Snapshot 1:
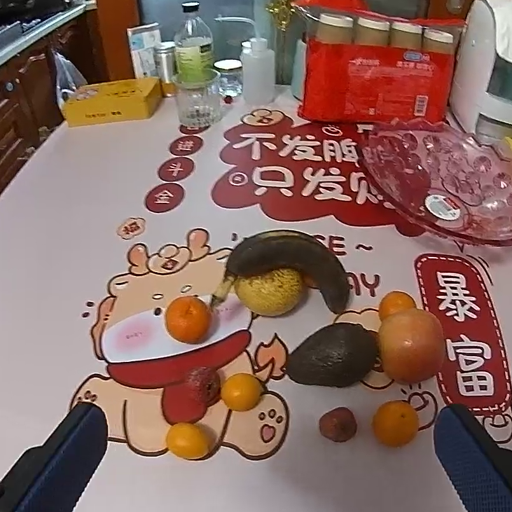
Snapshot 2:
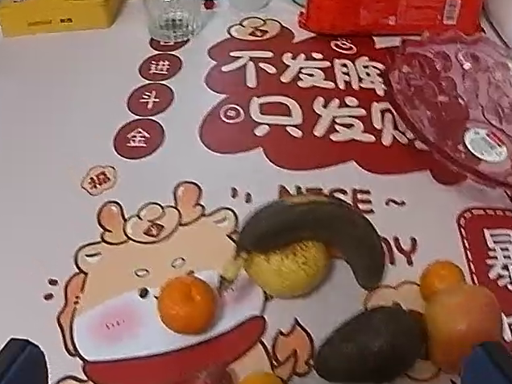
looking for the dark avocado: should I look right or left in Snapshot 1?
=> right
